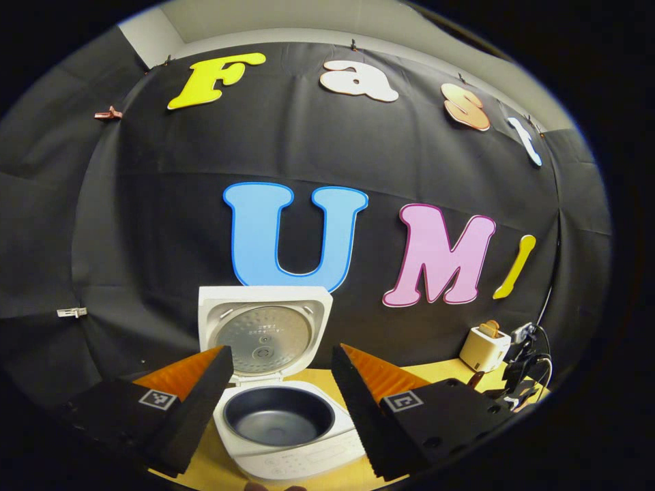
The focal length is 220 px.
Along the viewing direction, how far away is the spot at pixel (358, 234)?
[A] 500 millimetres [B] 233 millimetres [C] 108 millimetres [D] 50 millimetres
[A] 500 millimetres
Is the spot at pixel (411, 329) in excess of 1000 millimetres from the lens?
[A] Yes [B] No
[B] No
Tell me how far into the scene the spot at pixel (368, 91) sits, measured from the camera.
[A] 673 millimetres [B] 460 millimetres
[B] 460 millimetres
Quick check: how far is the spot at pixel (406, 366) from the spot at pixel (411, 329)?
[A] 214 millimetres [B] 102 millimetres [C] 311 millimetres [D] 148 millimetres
[A] 214 millimetres
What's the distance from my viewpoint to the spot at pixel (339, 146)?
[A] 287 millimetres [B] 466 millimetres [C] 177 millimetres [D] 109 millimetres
[B] 466 millimetres
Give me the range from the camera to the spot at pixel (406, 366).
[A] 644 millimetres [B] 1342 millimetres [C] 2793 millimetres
[A] 644 millimetres
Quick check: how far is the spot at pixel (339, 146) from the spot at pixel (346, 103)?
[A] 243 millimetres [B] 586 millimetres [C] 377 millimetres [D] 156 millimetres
[D] 156 millimetres
